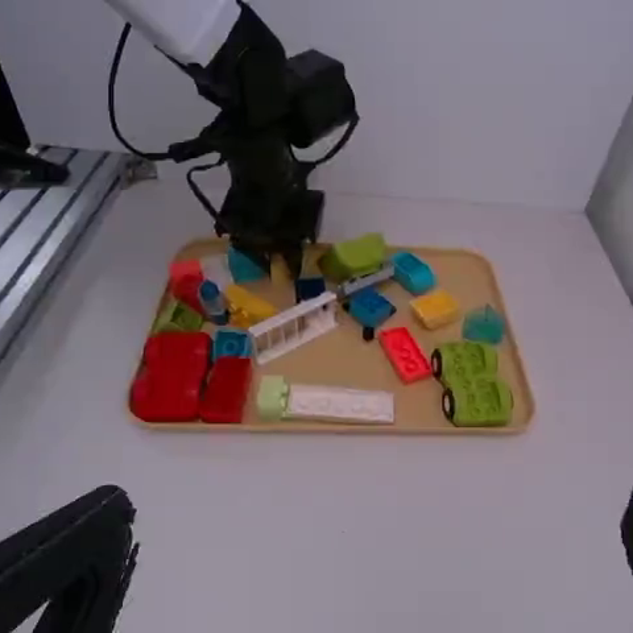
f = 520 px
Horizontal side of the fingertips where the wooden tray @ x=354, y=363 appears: left
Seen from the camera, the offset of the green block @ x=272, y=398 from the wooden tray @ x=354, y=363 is 2.7 inches to the left, 1.0 inches down and 2.9 inches back.
